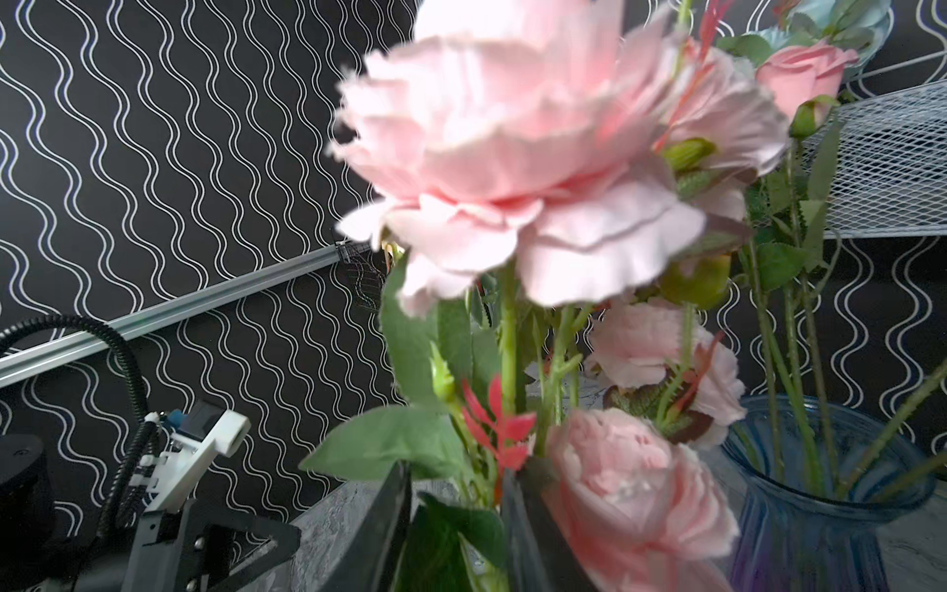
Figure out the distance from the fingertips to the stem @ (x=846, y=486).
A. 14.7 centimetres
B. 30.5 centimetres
B. 30.5 centimetres
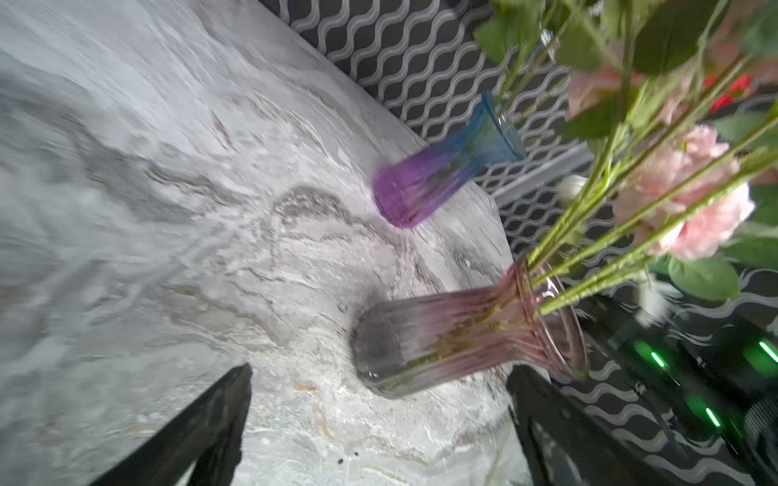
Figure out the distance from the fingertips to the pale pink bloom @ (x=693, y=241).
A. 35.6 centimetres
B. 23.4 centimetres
B. 23.4 centimetres
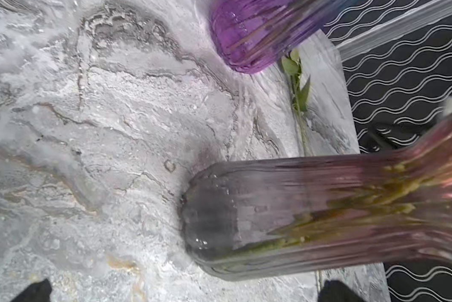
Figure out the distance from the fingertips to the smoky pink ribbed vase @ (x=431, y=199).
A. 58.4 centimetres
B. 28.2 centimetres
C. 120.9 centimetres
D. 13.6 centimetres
D. 13.6 centimetres
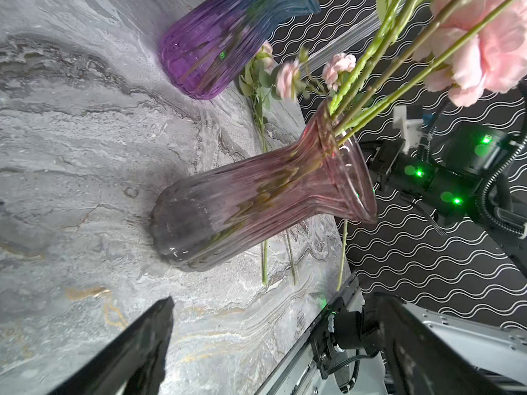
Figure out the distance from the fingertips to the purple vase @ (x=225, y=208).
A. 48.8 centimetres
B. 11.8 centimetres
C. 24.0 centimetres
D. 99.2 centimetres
B. 11.8 centimetres
